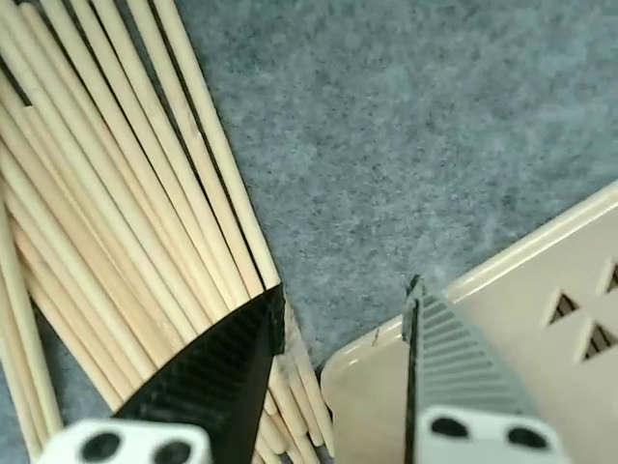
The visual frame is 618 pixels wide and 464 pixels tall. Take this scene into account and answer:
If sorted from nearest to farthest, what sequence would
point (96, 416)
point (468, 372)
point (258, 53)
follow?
1. point (468, 372)
2. point (258, 53)
3. point (96, 416)

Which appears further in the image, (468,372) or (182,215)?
(182,215)

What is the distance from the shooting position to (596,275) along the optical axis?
13.4 cm

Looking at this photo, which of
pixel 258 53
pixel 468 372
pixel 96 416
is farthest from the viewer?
pixel 96 416

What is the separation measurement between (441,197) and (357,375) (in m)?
0.069

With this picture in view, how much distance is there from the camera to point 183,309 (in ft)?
0.471

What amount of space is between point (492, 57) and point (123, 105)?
4.08 inches

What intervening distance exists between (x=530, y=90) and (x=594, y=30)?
2.1 cm

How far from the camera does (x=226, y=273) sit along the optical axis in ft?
0.461

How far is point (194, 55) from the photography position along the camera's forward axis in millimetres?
123

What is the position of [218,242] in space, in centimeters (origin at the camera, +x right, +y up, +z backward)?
(-2.5, -0.4, -13.6)

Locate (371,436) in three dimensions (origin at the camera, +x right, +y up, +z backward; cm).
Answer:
(2.6, -7.7, -16.3)

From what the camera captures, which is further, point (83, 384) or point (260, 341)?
point (83, 384)

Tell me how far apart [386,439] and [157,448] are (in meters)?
0.114

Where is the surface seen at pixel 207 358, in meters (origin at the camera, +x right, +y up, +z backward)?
(-0.021, -0.029, -0.100)

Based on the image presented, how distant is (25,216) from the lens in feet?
0.445

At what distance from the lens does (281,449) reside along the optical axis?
0.538 ft

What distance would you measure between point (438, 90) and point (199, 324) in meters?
0.103

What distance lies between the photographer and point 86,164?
12.9cm

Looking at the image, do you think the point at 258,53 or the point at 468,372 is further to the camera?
the point at 258,53

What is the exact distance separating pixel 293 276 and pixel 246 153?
43 mm

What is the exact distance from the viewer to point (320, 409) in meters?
0.159

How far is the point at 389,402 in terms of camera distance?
0.158m
